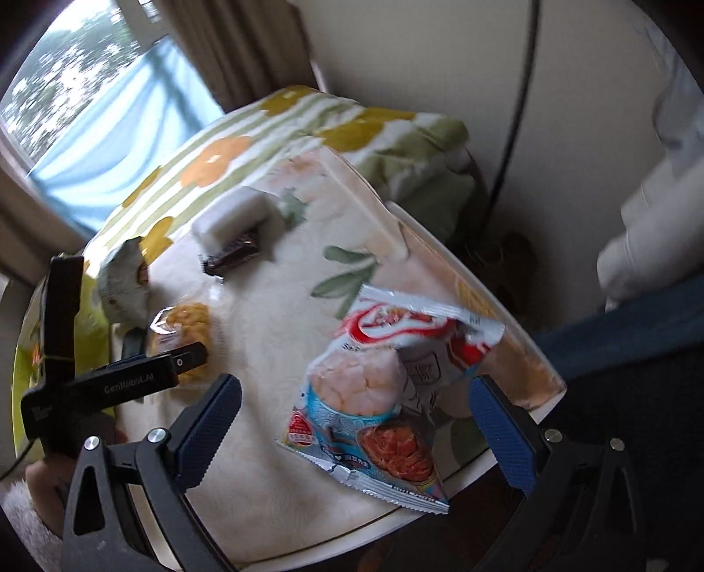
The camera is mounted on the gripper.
depth to the surface at (211, 162) = 75cm
d_depth(the surface at (540, 219), the surface at (486, 429)) = 48cm
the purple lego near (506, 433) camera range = can't see any purple lego
the striped flowered blanket near (246, 145) → the surface at (222, 221) length = 69cm
